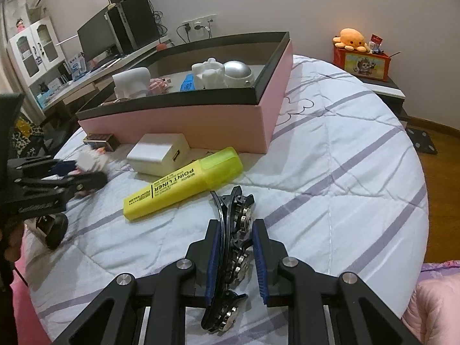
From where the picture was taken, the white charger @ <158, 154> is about 162 mm away.
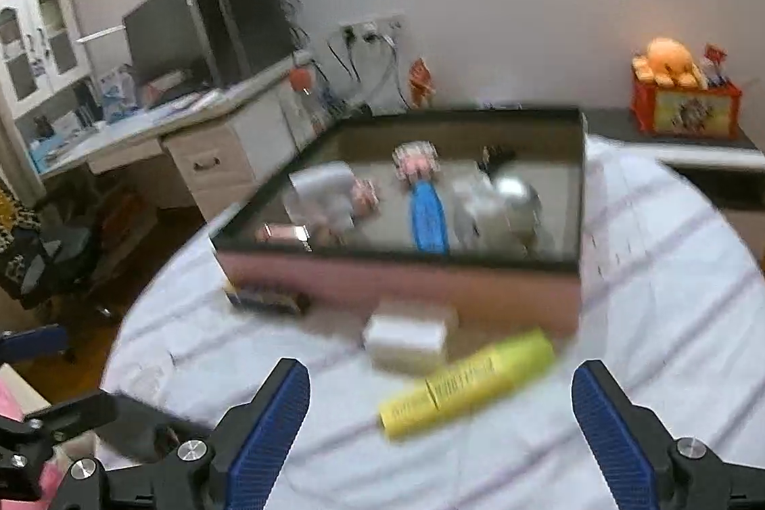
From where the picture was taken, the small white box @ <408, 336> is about 244 mm away.
